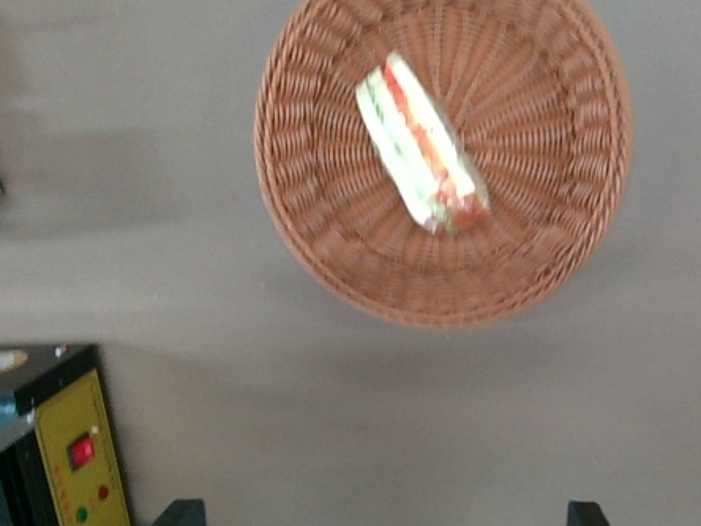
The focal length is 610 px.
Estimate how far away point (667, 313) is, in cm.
56.4
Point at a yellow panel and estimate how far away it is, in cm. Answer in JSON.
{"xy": [78, 480], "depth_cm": 54.4}
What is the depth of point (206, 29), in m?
0.505
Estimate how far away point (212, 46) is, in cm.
50.9
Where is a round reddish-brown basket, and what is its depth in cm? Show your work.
Pixel: (292, 165)
Edges: (254, 132), (630, 132)
Span in the image = 630 - 254 = 376 px
Actual span: about 29.1 cm
Depth = focal length * actual span / span in the image = 610 * 29.1 / 376 = 47.2 cm
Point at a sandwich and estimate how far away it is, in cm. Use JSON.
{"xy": [422, 146], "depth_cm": 42.8}
